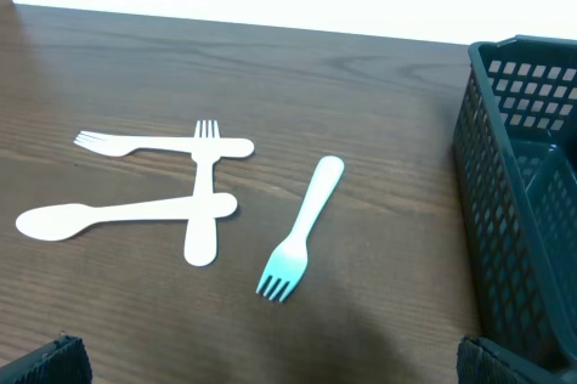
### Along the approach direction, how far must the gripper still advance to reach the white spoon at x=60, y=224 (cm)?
18.4 cm

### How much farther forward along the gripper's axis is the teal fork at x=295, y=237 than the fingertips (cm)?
18.1 cm

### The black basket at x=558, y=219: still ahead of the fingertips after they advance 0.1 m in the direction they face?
yes

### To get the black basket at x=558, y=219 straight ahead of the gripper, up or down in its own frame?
down

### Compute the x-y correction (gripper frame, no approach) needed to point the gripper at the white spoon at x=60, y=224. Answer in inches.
left: 6.0 in / down: 2.2 in

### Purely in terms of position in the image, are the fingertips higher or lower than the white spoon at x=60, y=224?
lower

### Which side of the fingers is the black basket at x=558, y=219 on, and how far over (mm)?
right: 226 mm

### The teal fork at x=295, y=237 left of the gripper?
no

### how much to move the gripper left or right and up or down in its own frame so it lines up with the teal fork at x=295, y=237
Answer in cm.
right: 2.0 cm / down: 6.6 cm

